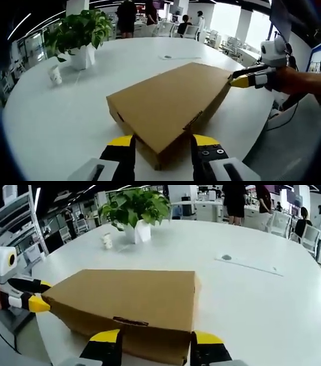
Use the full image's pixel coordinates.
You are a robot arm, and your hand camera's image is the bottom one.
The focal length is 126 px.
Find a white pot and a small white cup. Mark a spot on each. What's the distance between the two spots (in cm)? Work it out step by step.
White pot: at (143, 232), depth ≈ 64.9 cm
Small white cup: at (106, 241), depth ≈ 66.2 cm
Difference in the image plane ≈ 21.6 cm
Depth difference = 66.2 − 64.9 = 1.3 cm
Straight-line distance = √(difference in the image plane² + depth difference²) = √(21.6² + 1.3²) = 21.6 cm
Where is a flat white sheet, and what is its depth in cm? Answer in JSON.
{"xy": [248, 264], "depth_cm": 36.7}
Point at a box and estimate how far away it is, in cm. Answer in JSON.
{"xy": [132, 295], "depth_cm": 16.4}
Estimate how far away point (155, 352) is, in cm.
13.6
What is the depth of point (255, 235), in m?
0.593
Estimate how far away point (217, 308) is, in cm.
25.7
